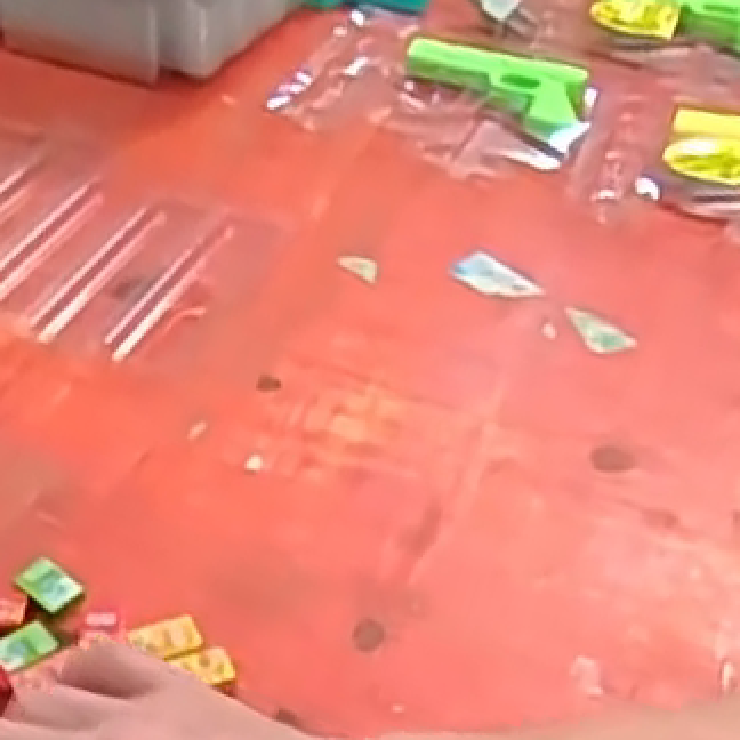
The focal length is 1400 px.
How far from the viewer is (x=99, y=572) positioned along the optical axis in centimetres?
54.3

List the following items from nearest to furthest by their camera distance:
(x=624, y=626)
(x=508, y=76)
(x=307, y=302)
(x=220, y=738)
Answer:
(x=220, y=738) → (x=624, y=626) → (x=307, y=302) → (x=508, y=76)

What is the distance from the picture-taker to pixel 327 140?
0.783 meters

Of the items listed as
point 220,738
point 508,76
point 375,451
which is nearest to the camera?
point 220,738

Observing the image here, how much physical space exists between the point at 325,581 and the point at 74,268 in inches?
9.73

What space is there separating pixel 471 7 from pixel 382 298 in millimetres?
282

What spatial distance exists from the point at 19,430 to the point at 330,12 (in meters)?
0.421

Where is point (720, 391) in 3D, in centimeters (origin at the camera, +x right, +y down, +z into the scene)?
(15.8, 1.0, 63.9)

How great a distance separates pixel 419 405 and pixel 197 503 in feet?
0.367

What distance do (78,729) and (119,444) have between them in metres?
0.222

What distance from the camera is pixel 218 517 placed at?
573 millimetres

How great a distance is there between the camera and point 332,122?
2.604 feet

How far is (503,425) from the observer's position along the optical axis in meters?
0.616

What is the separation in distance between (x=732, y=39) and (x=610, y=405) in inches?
13.37

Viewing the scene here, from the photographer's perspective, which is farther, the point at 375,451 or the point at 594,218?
the point at 594,218

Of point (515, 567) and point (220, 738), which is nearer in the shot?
point (220, 738)

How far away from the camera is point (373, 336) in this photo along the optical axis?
26.06 inches

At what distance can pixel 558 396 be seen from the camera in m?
0.633

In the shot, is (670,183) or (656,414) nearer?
(656,414)

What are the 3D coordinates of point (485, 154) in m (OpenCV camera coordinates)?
(0.062, -0.117, 0.772)

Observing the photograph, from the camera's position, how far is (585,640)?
1.751 ft

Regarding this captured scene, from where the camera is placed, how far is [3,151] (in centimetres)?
79.5

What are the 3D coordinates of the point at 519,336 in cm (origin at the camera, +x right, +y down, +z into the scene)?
(7.1, -1.5, 66.8)
